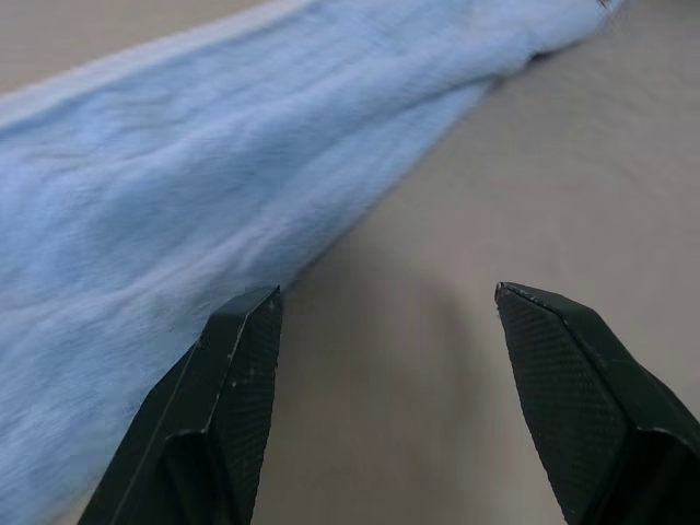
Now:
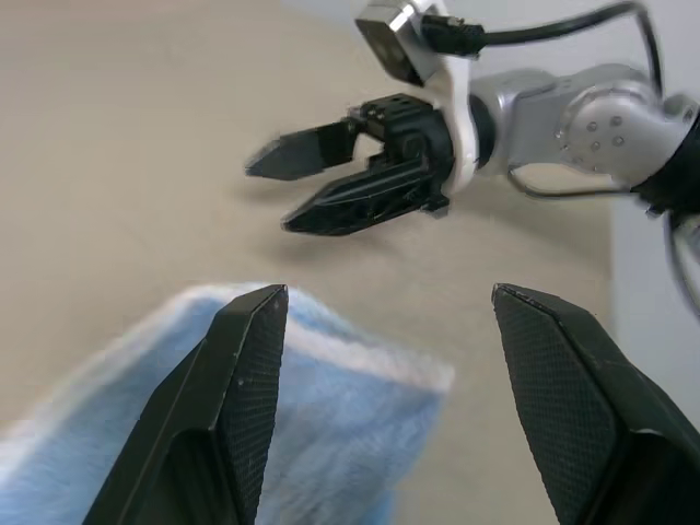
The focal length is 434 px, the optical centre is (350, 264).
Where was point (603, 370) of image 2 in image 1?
on the gripper
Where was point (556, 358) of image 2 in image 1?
on the gripper
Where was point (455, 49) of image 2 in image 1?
out of view
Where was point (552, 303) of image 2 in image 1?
on the gripper
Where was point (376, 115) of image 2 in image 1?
out of view
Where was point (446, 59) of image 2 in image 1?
out of view
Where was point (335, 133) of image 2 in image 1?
out of view
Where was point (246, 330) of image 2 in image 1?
on the gripper
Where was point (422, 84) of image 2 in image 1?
out of view
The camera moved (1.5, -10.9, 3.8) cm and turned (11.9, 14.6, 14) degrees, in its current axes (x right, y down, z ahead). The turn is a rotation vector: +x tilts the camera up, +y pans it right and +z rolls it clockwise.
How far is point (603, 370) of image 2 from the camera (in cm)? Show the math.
Match in image 1: it moves with the camera, so can't triangulate
Depth ≈ 6.5 cm
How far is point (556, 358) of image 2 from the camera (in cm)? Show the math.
Match in image 1: it moves with the camera, so can't triangulate
Depth ≈ 7.4 cm
